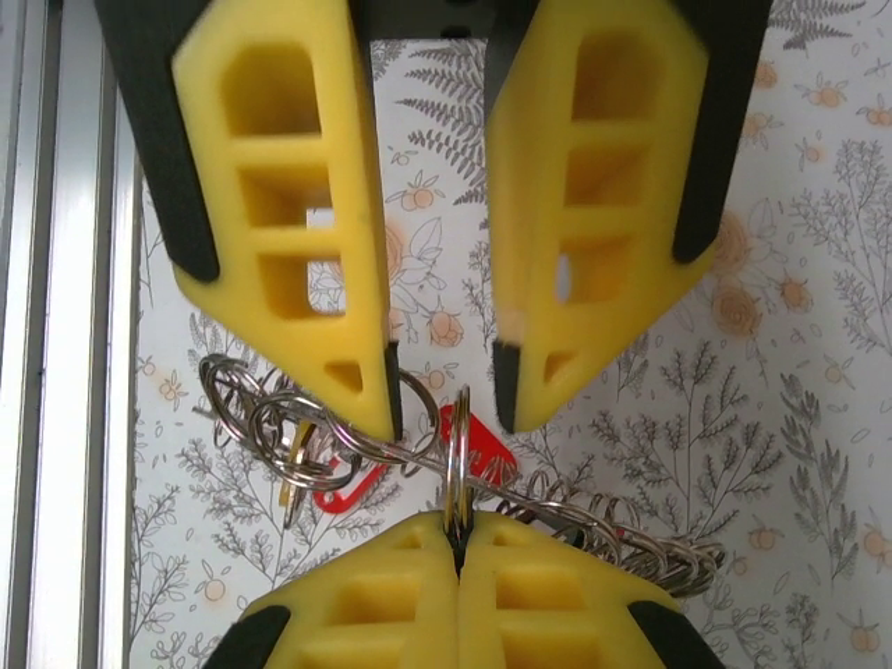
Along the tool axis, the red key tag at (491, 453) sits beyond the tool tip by 0.148 m.
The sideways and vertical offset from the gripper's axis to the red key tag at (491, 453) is 0.020 m right and 0.095 m down.
